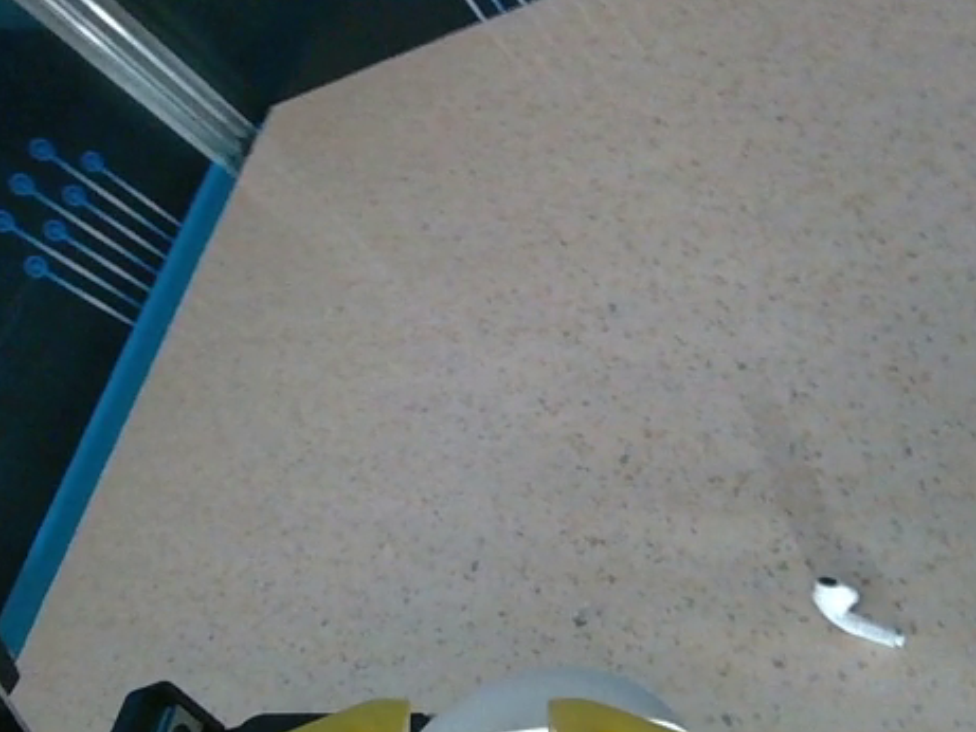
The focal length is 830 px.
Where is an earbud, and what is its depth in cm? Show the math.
Position in the image: (833, 595)
Edges: (818, 581), (885, 646)
Span in pixels = sqrt((885 - 818)^2 + (646 - 581)^2) = 93 px
Physical span: about 2.9 cm
Distance from the camera = focal length * physical span / span in pixels = 830 * 2.9 / 93 = 25.9 cm
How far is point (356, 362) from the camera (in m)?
0.51
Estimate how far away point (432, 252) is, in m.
0.52
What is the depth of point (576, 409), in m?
0.39
